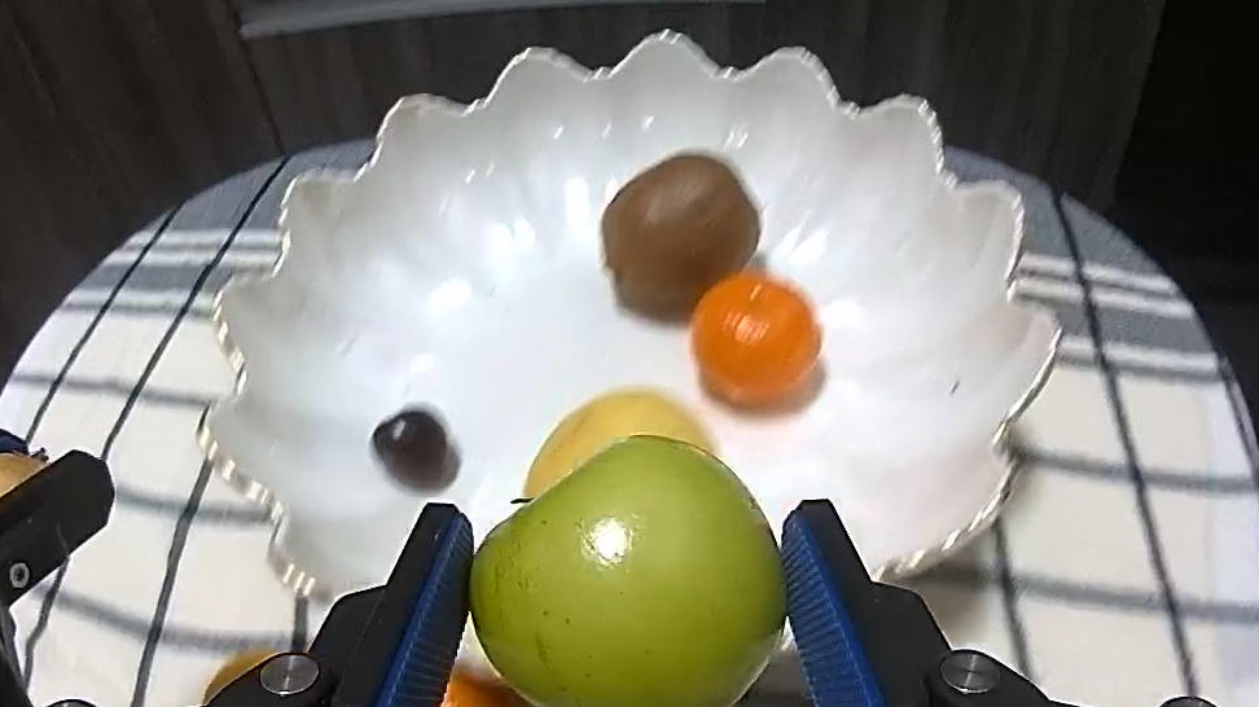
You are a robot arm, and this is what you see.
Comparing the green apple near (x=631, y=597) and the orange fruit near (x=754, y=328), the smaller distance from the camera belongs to the green apple.
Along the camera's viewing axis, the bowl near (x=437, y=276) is 34.1 cm out.
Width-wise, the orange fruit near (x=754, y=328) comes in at 4.5 cm.
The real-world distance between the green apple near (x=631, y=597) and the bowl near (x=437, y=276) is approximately 26.0 cm.
